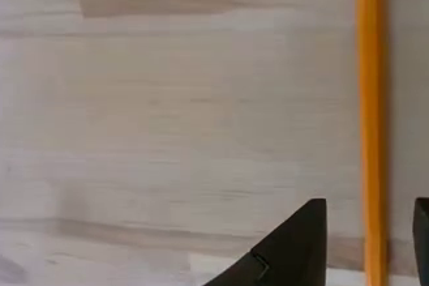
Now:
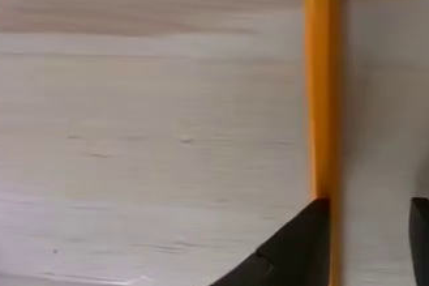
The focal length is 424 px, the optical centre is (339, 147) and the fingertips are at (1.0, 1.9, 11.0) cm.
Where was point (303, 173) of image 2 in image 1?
[351, 125]
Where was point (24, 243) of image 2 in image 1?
[107, 196]
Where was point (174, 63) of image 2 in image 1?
[236, 35]
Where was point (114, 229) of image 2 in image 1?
[182, 180]
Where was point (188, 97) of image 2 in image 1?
[248, 63]
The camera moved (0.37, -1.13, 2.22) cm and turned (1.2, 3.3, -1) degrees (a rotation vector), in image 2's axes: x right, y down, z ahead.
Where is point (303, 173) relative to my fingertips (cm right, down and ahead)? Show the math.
Match in image 1: (351, 125)
Lens distortion: small
With the camera's turn undone = (351, 125) rotated by (-1.2, -3.3, 1) degrees = (327, 134)
Disparity in y = 134 - 173 = -39 px
Pixels from centre = 134 - 147 = -13 px
Depth = (focal length · move down - pixels from centre · move ahead) / disparity = (424 · (-1.13) - (-13) · 2.22) / (-39) = (-479.12 - (-28.86)) / (-39) = -450.26 / (-39) = 11.5 cm
Right of the camera = (x - centre x) · depth / focal length = (303 - 339) · 11.5 / 424 = -1.0 cm
Down from the camera = (y - centre y) · depth / focal length = (173 - 147) · 11.5 / 424 = 0.7 cm
Offset = (right, down, depth) - fingertips = (-1.0, 0.7, 11.5) - (1.0, 1.9, 11.0) = (-2.0, -1.2, 0.5) cm
Would closing now pinch that exact spot? maybe
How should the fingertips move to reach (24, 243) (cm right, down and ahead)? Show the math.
Match in image 1: (107, 196)
Lens distortion: small
With the camera's turn undone = (107, 196) rotated by (-1.2, -3.3, 1) degrees = (73, 202)
Disparity in x = 73 - 24 = 49 px
Pixels from centre = 73 - 339 = -266 px
Depth = (focal length · move right - pixels from centre · move ahead) / disparity = (424 · 0.37 - (-266) · 2.22) / 49 = (156.88 - (-590.52)) / 49 = 747.4 / 49 = 15.3 cm
Right of the camera = (x - centre x) · depth / focal length = (24 - 339) · 15.3 / 424 = -11.4 cm
Down from the camera = (y - centre y) · depth / focal length = (243 - 147) · 15.3 / 424 = 3.5 cm
Offset = (right, down, depth) - fingertips = (-11.4, 3.5, 15.3) - (1.0, 1.9, 11.0) = (-12.4, 1.6, 4.3) cm
Would closing now pinch that exact spot? no
